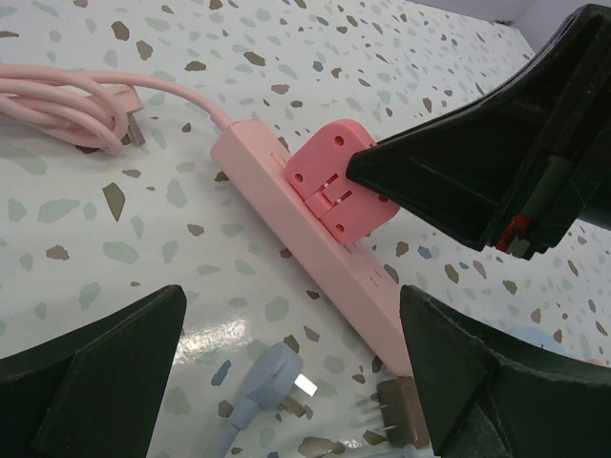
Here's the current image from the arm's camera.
> Of the grey-blue plug at (258, 377) and the spot at (229, 101), which lies nearer to the camera?
The grey-blue plug at (258, 377)
> Which is nearest the camera out of the salmon-pink plug block at (334, 176) and the spot at (179, 331)?
The spot at (179, 331)
> Which one is deeper in the image, the spot at (555, 215) or the long pale pink power strip at (315, 258)?
The long pale pink power strip at (315, 258)
> Find out if the brown plug at (401, 410) is farther than 20 cm from the camera
Reply YES or NO.
YES
> How far is the grey-blue plug at (258, 377) away from the long pale pink power strip at (315, 258) in centimeters?
8.0 cm
